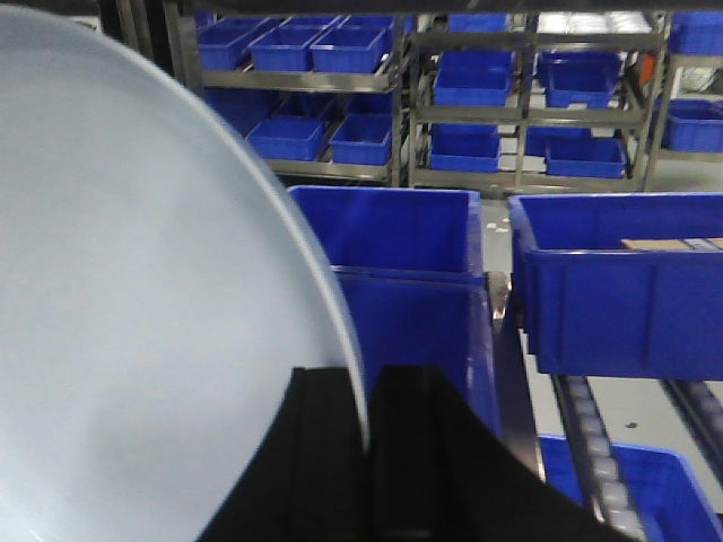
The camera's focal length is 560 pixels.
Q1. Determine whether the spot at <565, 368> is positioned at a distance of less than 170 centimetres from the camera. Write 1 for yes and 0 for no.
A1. 1

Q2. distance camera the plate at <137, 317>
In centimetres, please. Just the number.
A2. 15.2

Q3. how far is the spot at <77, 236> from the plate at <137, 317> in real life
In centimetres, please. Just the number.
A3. 2.8

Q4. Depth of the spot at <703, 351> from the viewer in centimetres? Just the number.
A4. 68.4

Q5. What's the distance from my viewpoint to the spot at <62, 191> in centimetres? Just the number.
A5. 15.1

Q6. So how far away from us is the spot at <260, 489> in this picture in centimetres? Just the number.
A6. 8.1

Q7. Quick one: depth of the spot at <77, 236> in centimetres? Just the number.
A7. 15.3

